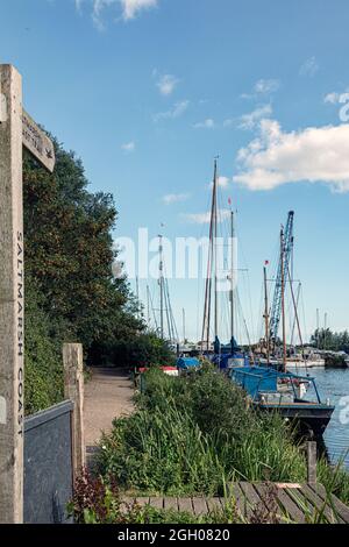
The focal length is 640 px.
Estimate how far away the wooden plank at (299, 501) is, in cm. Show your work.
Edges: (287, 487), (310, 518)
Real size: about 32.9 cm
Apparent size = sqrt((310 - 287)^2 + (518 - 487)^2) = 39 px
Distance = focal length * real size / apparent size = 640 * 32.9 / 39 = 539.9 cm
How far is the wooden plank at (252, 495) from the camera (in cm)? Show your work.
Edges: (251, 482), (251, 505)
Real size: about 22.0 cm
Apparent size = 505 - 482 = 23 px
Distance = focal length * real size / apparent size = 640 * 22.0 / 23 = 612.2 cm
